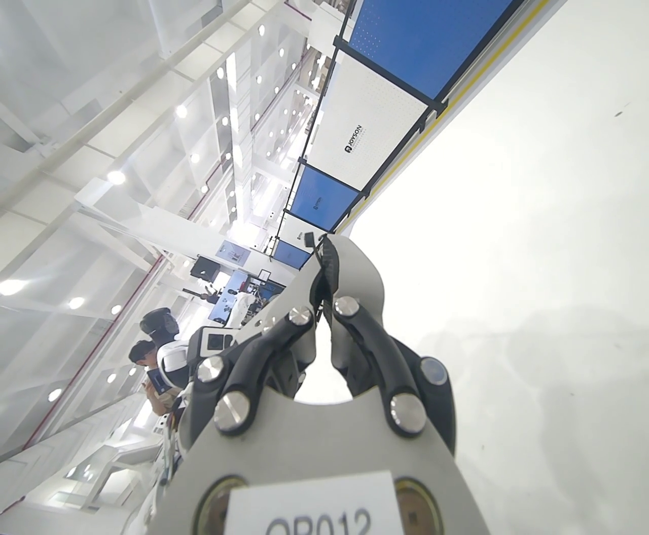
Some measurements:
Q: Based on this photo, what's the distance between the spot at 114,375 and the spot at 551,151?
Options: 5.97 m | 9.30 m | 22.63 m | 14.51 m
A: 9.30 m
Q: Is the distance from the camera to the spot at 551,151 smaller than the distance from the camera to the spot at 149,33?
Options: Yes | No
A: Yes
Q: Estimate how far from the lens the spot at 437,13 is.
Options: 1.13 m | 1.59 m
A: 1.59 m
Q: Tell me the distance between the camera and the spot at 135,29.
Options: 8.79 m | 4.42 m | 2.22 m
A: 4.42 m
